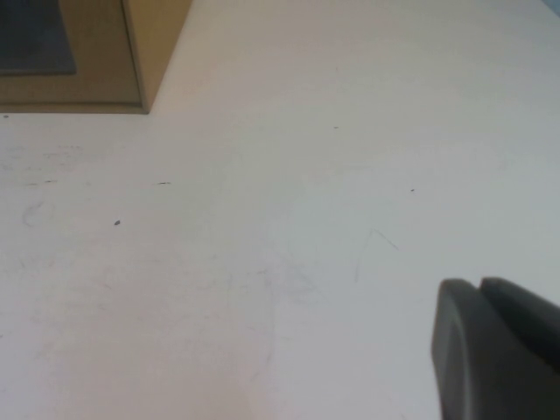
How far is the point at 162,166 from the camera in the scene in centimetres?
38.1

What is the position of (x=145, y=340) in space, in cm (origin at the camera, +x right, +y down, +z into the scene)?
(-6.4, 6.3, 26.7)

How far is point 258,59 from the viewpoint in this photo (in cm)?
51.4

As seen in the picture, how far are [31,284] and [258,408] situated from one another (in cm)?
14.9

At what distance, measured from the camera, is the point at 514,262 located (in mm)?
300

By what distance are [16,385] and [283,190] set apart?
0.192 metres

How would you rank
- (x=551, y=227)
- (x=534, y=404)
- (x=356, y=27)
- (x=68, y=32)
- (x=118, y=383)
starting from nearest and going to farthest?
(x=534, y=404) → (x=118, y=383) → (x=551, y=227) → (x=68, y=32) → (x=356, y=27)

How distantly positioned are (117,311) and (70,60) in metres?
0.224

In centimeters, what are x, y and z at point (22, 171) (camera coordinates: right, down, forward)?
(-17.9, -3.2, 38.1)

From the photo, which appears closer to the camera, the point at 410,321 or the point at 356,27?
the point at 410,321

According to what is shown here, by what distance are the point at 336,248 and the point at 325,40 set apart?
1.001 ft

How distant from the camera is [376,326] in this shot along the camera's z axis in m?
0.269

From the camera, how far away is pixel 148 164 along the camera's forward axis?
38.3cm

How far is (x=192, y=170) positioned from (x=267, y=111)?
97 mm

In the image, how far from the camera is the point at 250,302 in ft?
0.929

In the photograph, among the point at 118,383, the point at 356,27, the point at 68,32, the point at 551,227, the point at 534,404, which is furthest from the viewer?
the point at 356,27

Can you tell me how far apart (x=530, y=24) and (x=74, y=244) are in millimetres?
511

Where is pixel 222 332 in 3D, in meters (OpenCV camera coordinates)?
(-0.026, 0.060, 0.269)

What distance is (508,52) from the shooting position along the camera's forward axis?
510mm

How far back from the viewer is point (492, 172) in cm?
36.6

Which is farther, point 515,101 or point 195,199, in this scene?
point 515,101

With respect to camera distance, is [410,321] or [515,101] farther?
[515,101]

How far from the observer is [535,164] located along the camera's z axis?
0.371 metres
